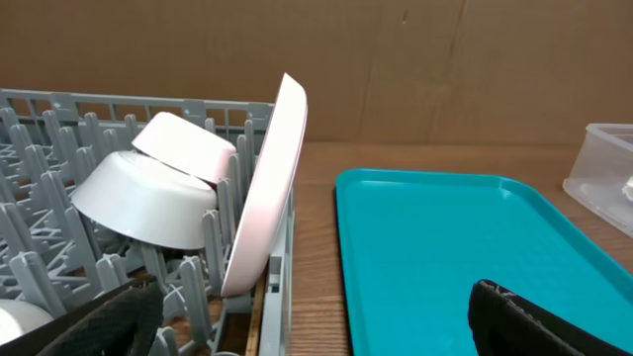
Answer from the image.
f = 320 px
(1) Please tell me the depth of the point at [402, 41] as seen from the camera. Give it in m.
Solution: 0.548 metres
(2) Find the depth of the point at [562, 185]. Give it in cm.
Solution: 53.4 centimetres
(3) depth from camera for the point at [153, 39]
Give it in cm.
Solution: 50.6 centimetres
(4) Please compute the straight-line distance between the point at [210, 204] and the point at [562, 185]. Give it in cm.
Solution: 56.5 centimetres
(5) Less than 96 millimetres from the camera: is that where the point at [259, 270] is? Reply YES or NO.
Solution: NO
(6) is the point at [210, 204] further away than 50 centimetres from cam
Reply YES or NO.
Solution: NO
